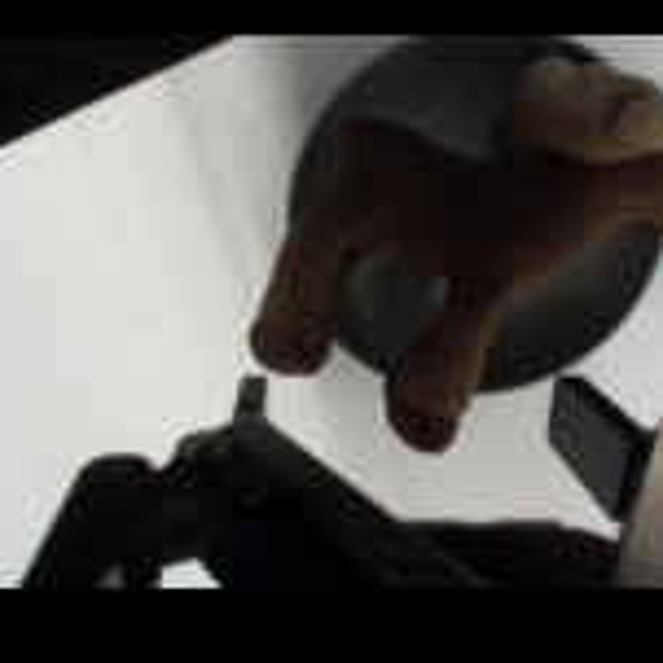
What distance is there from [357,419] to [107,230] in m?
0.21

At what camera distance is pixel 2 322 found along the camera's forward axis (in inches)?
14.22

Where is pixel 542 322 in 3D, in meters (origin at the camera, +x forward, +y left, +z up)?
(0.291, -0.113, 0.005)

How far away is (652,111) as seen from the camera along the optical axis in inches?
6.93

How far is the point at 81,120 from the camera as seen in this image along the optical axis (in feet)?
1.06

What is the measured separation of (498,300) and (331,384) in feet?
0.56

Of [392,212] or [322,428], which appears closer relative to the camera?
[392,212]

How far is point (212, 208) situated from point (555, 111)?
0.21 metres

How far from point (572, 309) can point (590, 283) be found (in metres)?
0.02

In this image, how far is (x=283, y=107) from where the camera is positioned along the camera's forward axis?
0.31m

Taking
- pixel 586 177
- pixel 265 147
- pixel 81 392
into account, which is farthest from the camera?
pixel 81 392

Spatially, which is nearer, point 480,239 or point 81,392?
point 480,239

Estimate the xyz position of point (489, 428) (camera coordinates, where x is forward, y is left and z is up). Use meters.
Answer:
(0.344, -0.100, -0.061)

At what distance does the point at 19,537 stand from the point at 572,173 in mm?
442

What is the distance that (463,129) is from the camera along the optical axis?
301mm

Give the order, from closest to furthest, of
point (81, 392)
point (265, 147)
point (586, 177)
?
point (586, 177)
point (265, 147)
point (81, 392)

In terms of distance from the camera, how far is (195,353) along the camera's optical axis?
353 millimetres

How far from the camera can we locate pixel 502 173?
20.3 cm

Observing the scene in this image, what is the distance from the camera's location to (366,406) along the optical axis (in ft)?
1.15

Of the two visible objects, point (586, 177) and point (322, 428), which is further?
point (322, 428)

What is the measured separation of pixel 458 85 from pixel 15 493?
414 mm

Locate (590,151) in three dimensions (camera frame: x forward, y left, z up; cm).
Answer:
(19.1, -9.1, 6.4)

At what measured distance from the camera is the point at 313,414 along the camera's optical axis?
354 mm
